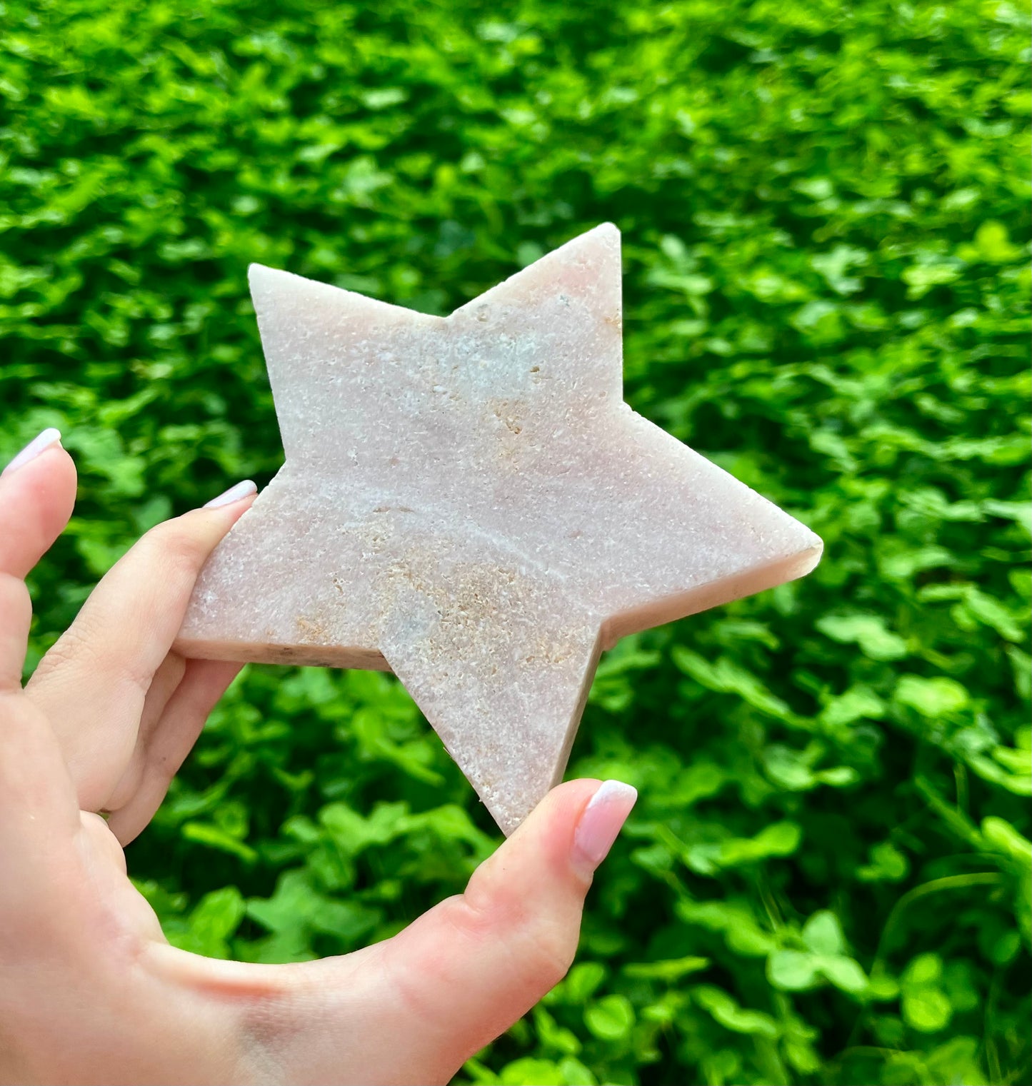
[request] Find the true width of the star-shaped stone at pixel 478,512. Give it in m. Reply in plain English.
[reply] I'd estimate 0.093 m.
